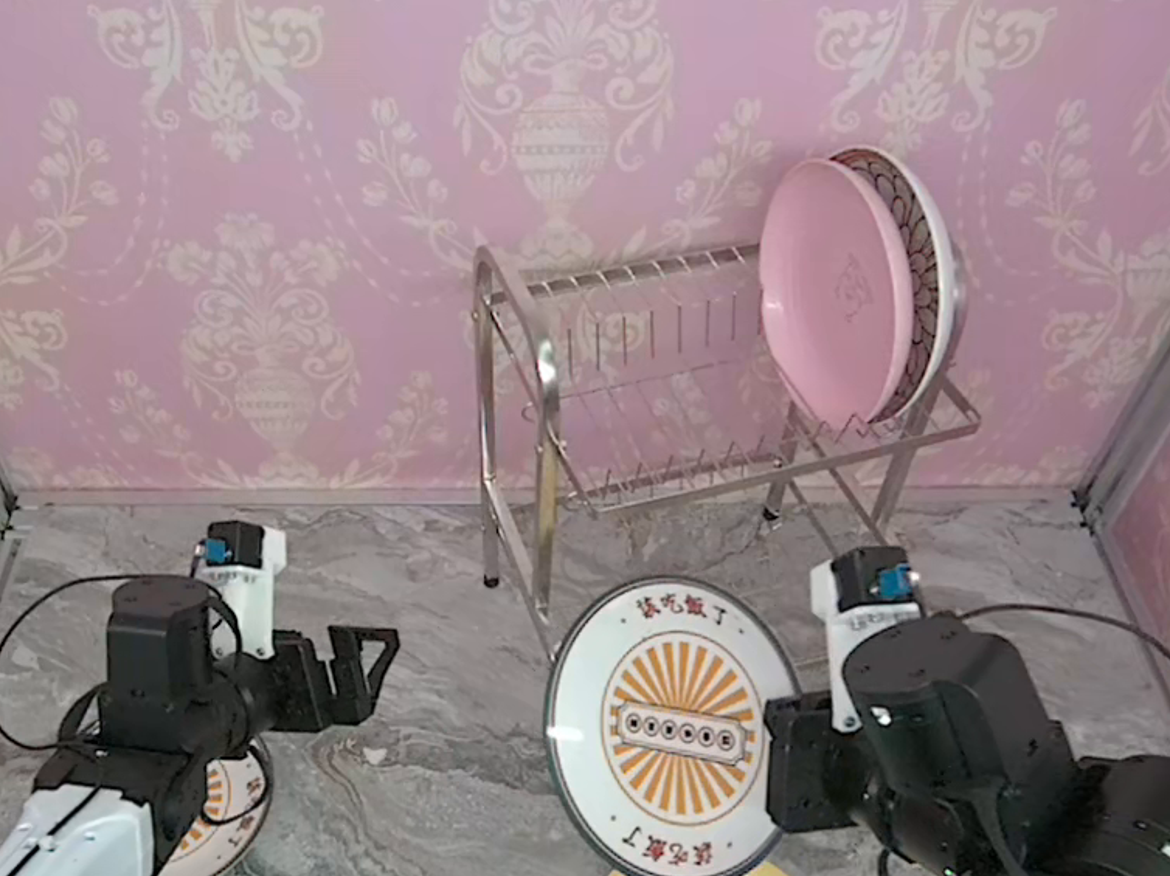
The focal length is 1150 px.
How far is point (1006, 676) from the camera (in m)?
0.472
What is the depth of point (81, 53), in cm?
90.5
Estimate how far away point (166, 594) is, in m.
0.694
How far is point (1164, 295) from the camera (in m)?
1.076
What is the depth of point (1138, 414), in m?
1.167
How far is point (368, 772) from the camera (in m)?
1.022
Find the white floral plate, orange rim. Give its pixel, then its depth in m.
(933, 251), 0.768 m
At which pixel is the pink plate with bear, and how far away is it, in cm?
(813, 255), 90.5 cm
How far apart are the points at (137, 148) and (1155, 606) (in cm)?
107.5
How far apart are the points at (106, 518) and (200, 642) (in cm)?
59.1
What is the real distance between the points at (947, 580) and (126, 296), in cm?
85.3
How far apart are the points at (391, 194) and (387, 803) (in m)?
0.530
